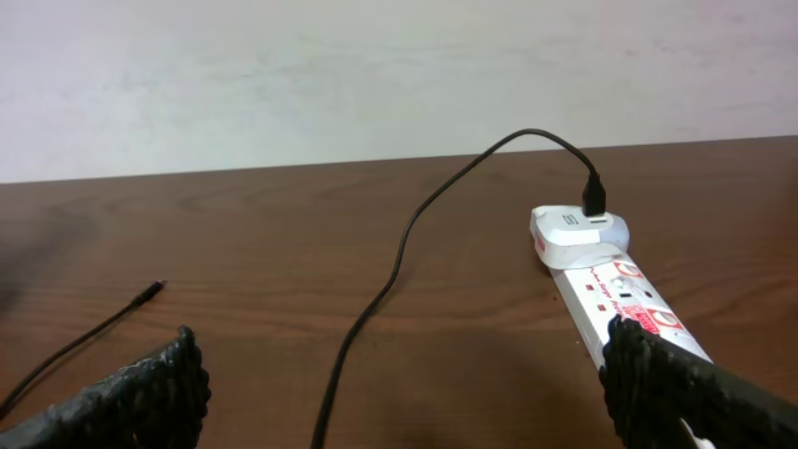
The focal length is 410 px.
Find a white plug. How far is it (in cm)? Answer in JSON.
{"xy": [580, 241], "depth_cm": 31.7}
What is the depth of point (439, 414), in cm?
25.8
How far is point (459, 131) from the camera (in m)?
0.578
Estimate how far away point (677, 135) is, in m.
0.568
